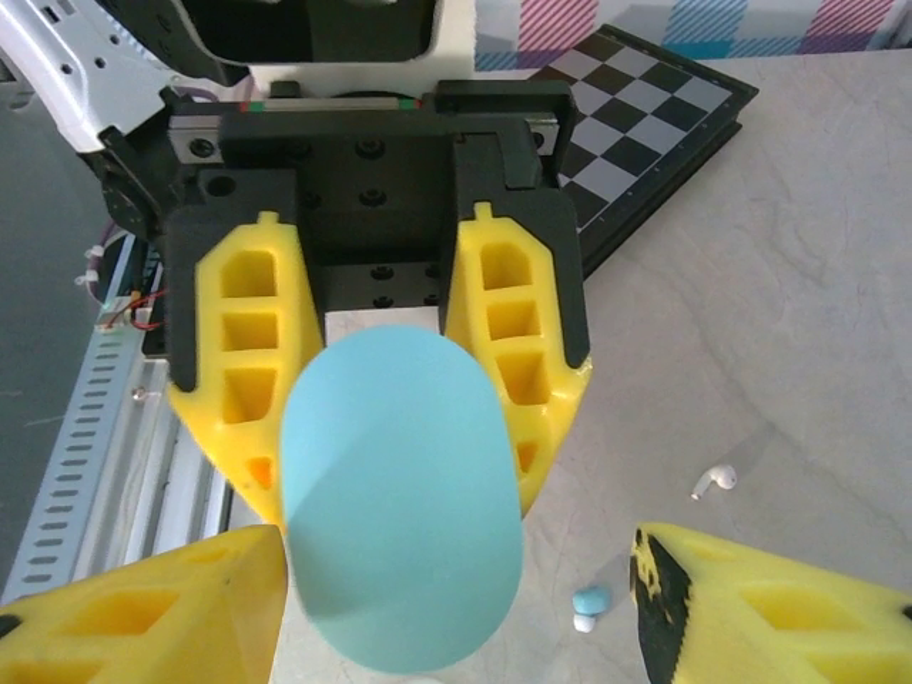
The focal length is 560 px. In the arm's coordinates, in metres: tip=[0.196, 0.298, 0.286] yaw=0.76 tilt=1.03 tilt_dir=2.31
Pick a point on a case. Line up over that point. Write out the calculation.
Case: pixel (399, 499)
Spot straight below the gripper: (458, 555)
Gap right in the image ≈ -0.009 m
Gap up in the image ≈ 0.007 m
Image right, in the arm's axes = (cos(yaw), sin(yaw)) = (cos(0.76), sin(0.76)) = (0.725, 0.689)
Image up, in the arm's axes = (-sin(yaw), cos(yaw)) = (-0.689, 0.725)
Move = gap right × image right + gap up × image up = -0.009 × (0.725, 0.689) + 0.007 × (-0.689, 0.725) = (-0.011, -0.001) m
New position = tip + move = (0.196, 0.298) + (-0.011, -0.001) = (0.185, 0.297) m
Distance to move = √((-0.011)² + (-0.001)²) = 0.011 m
Lined up already (within 0.02 m)? 0.011 < 0.02, so yes
